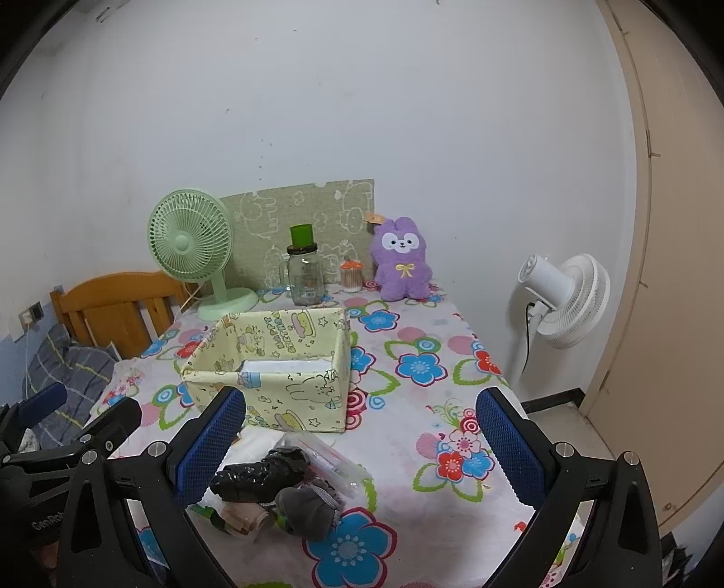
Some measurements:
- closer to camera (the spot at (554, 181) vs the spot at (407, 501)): The spot at (407, 501)
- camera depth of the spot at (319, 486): 8.6 inches
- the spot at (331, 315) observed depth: 16.1 inches
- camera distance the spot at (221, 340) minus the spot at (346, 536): 7.4 inches
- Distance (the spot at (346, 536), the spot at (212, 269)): 22.4 inches
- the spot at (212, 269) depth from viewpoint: 22.0 inches
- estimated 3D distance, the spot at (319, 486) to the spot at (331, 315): 9.7 inches
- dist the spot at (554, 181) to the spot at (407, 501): 36.9 inches
